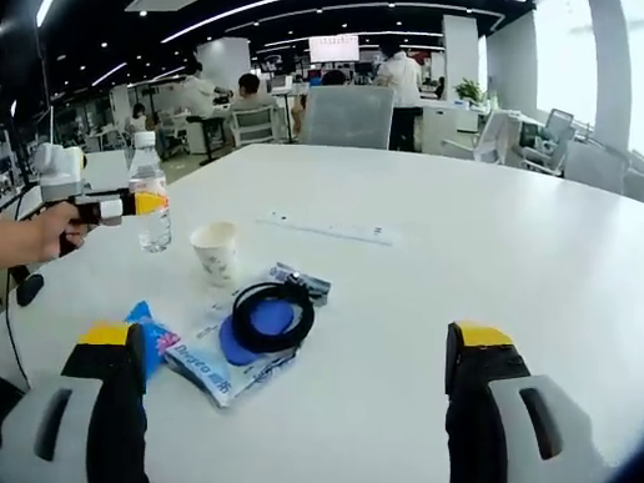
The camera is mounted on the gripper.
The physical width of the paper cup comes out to 57mm.
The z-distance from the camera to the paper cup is 361mm.
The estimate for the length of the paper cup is 98mm.
